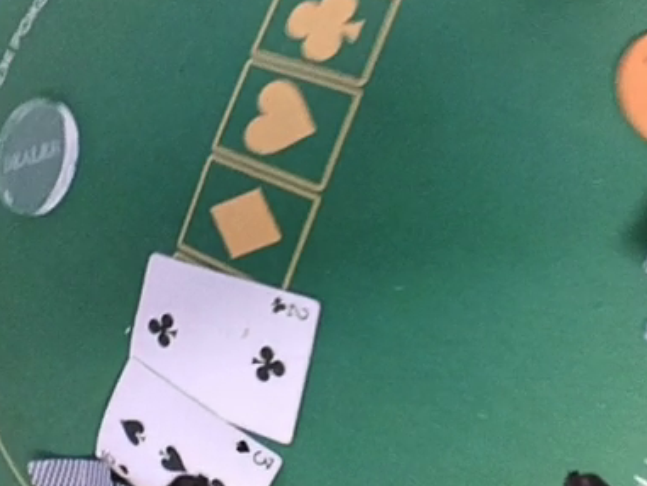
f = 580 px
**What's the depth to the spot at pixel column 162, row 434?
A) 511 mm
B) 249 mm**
B

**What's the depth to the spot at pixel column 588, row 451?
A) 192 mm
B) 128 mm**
A

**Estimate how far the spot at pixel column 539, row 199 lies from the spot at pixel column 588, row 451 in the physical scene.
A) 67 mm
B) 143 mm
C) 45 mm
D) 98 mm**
D

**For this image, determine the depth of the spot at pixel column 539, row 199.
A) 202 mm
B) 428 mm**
A

